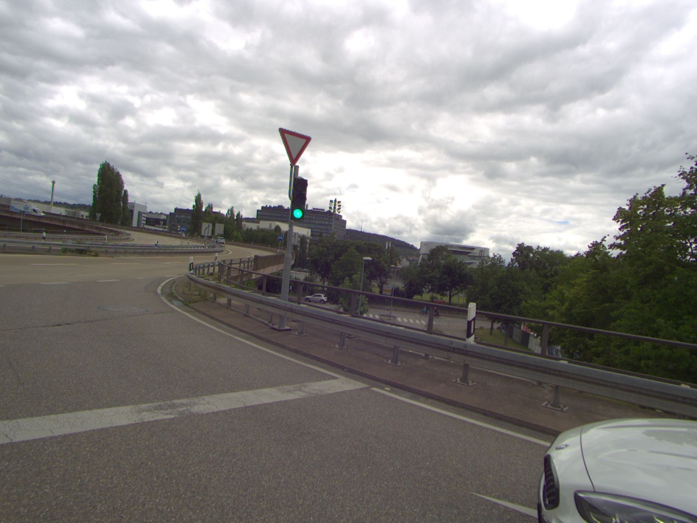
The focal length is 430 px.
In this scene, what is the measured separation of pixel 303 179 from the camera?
9355mm

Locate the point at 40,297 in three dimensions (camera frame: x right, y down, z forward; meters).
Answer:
(-7.67, 0.87, 11.04)

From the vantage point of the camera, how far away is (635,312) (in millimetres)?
15642

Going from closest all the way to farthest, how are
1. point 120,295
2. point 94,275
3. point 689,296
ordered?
1. point 120,295
2. point 689,296
3. point 94,275

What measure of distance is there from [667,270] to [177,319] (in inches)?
596

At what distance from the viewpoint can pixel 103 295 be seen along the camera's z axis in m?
12.8

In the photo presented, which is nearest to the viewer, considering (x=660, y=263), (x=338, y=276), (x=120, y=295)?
(x=120, y=295)

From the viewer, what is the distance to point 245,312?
465 inches

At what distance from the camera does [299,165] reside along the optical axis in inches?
384

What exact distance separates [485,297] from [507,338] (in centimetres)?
556

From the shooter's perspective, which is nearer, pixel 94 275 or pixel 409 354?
pixel 409 354

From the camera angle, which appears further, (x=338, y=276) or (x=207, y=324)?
(x=338, y=276)

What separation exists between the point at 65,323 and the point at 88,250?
2699 cm

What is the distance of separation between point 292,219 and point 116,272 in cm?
1647

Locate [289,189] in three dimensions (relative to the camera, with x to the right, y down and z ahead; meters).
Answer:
(-1.32, -1.55, 9.71)

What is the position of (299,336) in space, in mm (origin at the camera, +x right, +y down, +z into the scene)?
(-1017, 1510, 9056)

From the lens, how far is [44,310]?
9.16 meters

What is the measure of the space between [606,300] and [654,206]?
535 centimetres

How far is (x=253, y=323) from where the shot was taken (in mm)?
10209

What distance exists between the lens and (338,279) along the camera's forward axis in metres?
53.8

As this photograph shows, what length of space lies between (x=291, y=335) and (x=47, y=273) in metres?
14.0

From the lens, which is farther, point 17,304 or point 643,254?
point 643,254

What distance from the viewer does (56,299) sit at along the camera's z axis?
432 inches
